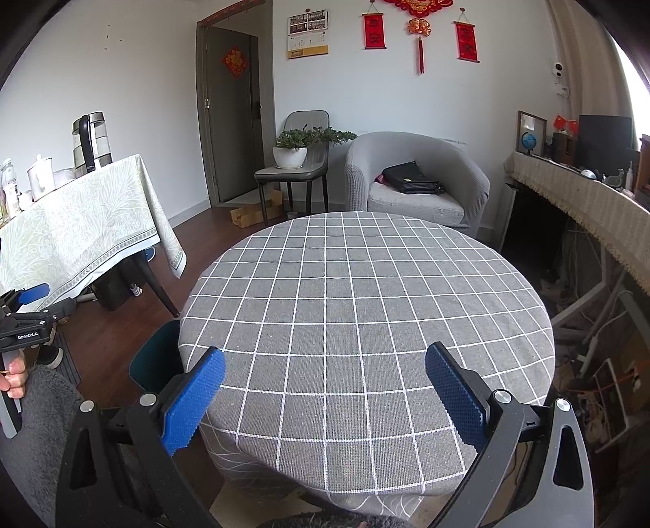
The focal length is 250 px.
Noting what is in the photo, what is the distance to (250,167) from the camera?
2634 millimetres

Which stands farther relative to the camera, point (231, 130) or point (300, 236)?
point (231, 130)

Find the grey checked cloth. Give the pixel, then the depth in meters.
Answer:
(366, 293), 0.290 meters

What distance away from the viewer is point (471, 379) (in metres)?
0.076

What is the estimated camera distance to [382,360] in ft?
0.684

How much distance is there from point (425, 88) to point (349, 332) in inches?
66.20

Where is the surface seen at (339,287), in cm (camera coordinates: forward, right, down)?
(29.9, 1.7, 1.7)

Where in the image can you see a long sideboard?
[581, 195]

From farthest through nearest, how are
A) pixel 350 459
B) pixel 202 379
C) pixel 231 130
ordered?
pixel 231 130, pixel 350 459, pixel 202 379

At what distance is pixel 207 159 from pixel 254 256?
7.576 ft

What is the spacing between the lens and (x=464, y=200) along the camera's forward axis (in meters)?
1.039

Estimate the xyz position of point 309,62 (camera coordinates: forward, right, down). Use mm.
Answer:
(1306, -106, -1508)

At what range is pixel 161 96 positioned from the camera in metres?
1.349

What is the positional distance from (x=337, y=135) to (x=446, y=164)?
0.682 meters

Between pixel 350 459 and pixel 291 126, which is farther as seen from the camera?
pixel 291 126

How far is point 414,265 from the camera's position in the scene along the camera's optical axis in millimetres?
338

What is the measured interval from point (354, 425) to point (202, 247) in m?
1.677

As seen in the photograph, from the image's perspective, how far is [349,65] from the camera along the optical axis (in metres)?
1.248

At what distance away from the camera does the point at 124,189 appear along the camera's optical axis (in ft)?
1.667
